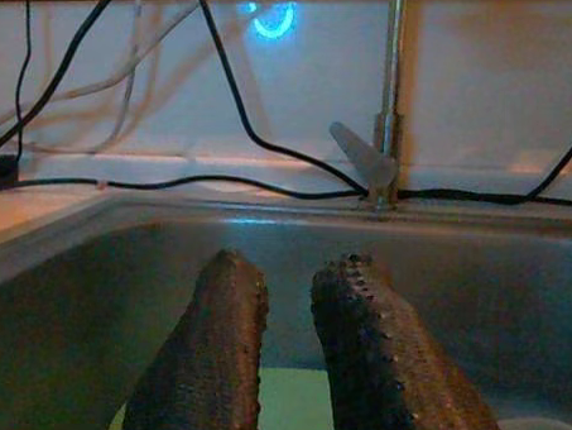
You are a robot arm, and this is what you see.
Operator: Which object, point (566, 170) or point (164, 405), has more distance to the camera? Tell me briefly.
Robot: Point (566, 170), I'd say.
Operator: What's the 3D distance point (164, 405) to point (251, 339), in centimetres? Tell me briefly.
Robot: Just about 1.7 centimeters.
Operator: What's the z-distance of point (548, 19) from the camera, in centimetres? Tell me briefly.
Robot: 47.9 centimeters.
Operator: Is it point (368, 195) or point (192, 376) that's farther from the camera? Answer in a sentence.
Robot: Point (368, 195) sits farther back.
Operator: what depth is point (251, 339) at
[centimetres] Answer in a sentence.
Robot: It's roughly 7.3 centimeters from the lens.
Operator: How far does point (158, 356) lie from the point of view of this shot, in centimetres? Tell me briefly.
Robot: 7.1 centimeters, roughly.
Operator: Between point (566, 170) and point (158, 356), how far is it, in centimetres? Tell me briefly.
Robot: Straight line: 53.3 centimeters.
